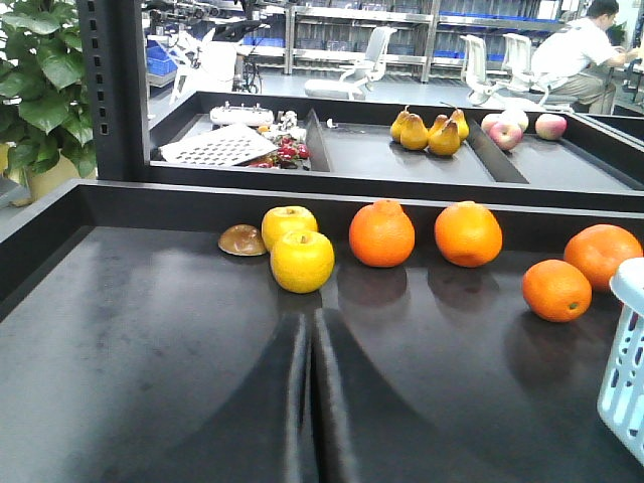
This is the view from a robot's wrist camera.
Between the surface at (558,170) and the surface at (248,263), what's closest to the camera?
the surface at (248,263)
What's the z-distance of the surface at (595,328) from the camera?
0.618 m
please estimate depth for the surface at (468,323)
0.608 m
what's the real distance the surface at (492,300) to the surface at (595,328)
0.120 m
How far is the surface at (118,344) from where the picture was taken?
0.524 m
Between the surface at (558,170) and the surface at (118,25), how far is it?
1.015 m
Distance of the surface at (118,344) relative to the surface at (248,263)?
0.226 m
